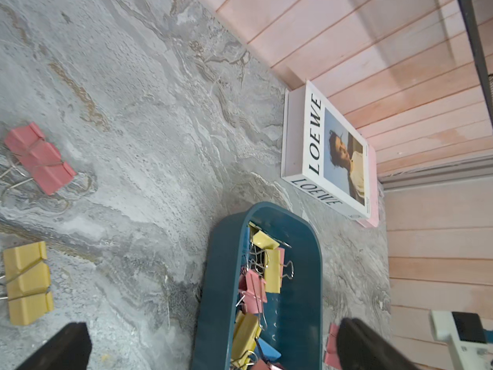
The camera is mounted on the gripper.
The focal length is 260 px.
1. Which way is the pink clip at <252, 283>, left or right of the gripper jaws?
right
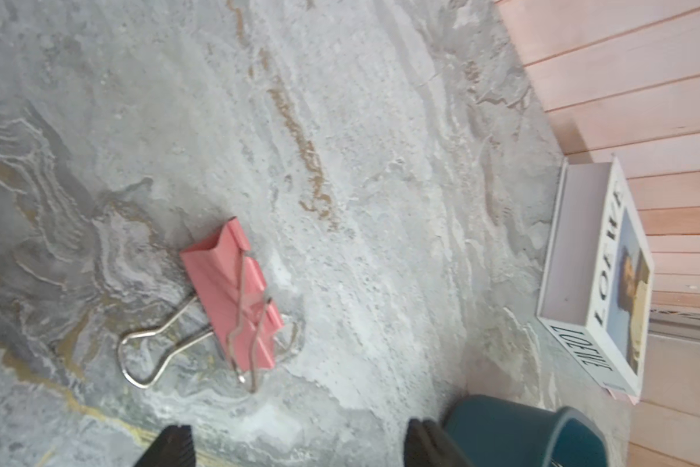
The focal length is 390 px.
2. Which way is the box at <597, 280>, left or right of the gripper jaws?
right
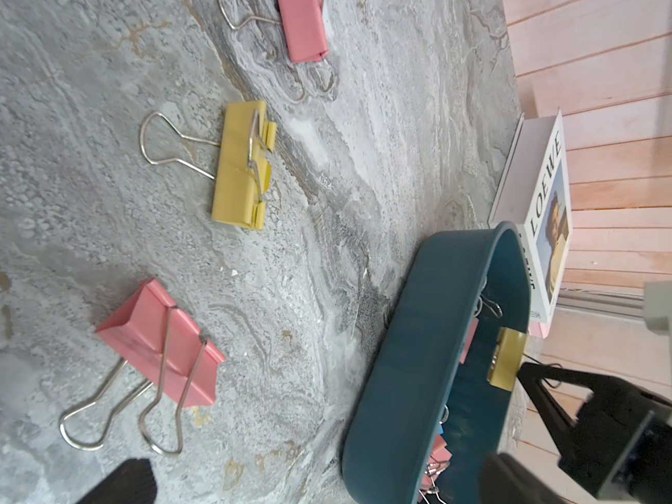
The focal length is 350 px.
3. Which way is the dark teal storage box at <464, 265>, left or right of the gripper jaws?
right
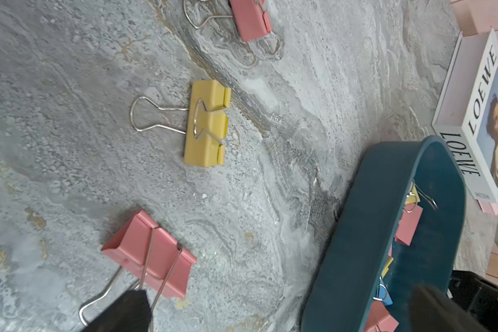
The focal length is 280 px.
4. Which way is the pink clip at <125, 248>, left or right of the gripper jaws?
left
